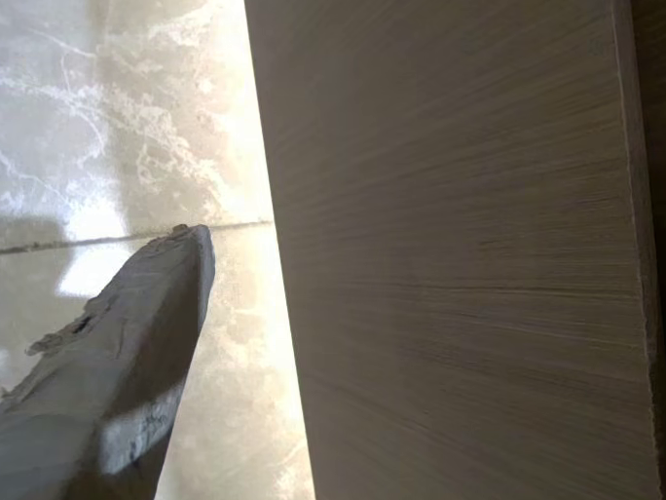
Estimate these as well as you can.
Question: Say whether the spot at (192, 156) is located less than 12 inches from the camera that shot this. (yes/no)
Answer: no

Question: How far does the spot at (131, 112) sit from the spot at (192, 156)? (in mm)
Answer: 57 millimetres

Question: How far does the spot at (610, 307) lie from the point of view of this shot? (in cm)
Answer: 11.8 centimetres

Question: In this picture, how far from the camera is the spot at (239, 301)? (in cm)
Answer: 55.4 centimetres

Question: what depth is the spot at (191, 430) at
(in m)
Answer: 0.535 metres

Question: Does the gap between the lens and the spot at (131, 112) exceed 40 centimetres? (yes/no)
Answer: yes

